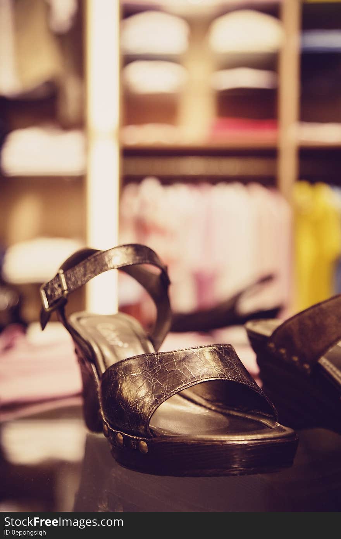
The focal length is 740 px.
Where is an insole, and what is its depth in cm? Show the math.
Position in the image: (175, 408)
Edges: (74, 314), (271, 437)
Span in the image = √((271 − 74)² + (437 − 314)²) = 232 px
Physical span ≈ 16.5 cm
Distance = focal length × physical span ÷ span in the image = 740 × 16.5 ÷ 232 = 52.6 cm
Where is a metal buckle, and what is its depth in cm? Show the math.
Position in the image: (60, 299)
Edges: (45, 310), (64, 276)
Span in the image = √((64 − 45)² + (310 − 276)²) = 39 px
Physical span ≈ 3.0 cm
Distance = focal length × physical span ÷ span in the image = 740 × 3.0 ÷ 39 = 56.9 cm
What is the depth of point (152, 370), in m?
0.463
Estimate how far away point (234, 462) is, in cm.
42.6
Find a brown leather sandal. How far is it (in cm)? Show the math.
Position in the image: (165, 382)
Edges: (57, 275), (254, 471)
Span in the image = √((254 − 57)² + (471 − 275)²) = 278 px
Physical span ≈ 17.6 cm
Distance = focal length × physical span ÷ span in the image = 740 × 17.6 ÷ 278 = 46.8 cm
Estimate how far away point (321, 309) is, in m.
0.517
